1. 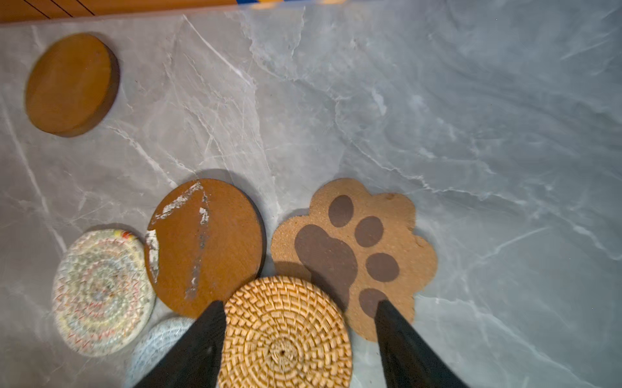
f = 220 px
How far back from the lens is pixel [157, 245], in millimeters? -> about 192mm
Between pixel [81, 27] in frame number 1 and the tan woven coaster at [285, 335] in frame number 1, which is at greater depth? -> pixel [81, 27] in frame number 1
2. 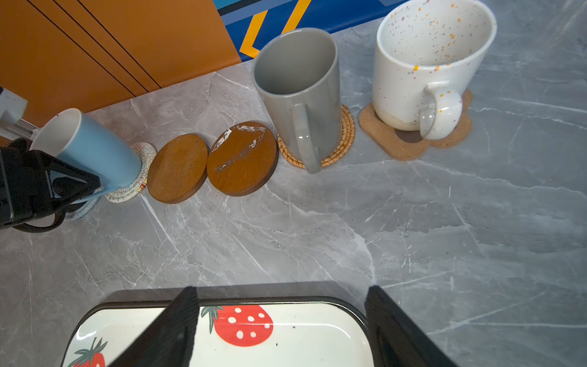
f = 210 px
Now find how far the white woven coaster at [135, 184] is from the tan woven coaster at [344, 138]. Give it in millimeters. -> about 334mm
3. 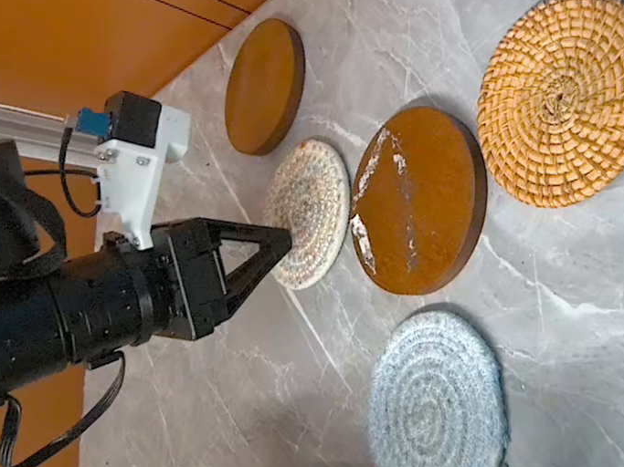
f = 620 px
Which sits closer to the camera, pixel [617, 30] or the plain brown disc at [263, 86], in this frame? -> pixel [617, 30]
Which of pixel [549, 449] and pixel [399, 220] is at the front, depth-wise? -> pixel [549, 449]
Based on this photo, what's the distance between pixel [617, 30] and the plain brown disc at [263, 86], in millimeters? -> about 328mm
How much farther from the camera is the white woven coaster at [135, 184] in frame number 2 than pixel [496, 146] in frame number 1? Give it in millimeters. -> 168mm
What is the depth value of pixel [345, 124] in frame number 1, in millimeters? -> about 195mm
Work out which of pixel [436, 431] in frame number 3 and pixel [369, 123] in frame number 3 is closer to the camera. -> pixel [436, 431] in frame number 3
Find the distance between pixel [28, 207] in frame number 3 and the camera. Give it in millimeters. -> about 367mm
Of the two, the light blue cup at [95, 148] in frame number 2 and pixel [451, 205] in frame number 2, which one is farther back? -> the light blue cup at [95, 148] in frame number 2
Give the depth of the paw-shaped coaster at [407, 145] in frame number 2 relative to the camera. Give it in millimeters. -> about 255mm
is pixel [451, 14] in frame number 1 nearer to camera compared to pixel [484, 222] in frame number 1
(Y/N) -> N
